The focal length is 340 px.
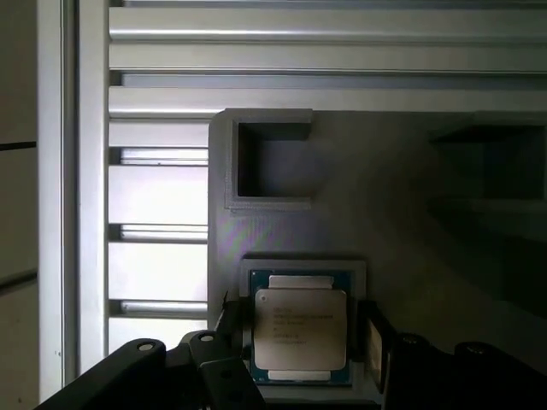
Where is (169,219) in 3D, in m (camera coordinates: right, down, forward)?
(-0.054, 0.005, 0.174)

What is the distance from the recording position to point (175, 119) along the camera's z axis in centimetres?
17.2

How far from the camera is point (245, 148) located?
0.469 ft

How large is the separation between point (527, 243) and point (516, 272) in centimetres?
1.5

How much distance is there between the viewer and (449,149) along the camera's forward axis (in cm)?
16.3

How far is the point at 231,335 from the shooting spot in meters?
0.117

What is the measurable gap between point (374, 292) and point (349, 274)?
0.073ft

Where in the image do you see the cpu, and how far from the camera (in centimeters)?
(301, 329), 15.2 centimeters

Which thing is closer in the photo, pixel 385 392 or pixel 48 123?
pixel 385 392

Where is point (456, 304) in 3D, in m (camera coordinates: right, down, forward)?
(0.090, 0.047, 0.165)

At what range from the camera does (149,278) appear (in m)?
0.175

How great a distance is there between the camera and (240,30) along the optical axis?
169 mm

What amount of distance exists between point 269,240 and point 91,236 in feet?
0.305

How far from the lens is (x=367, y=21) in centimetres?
16.8

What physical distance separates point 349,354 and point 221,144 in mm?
116

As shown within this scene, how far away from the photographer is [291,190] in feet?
0.542

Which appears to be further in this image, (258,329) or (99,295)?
(99,295)

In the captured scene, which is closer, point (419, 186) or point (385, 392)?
point (385, 392)
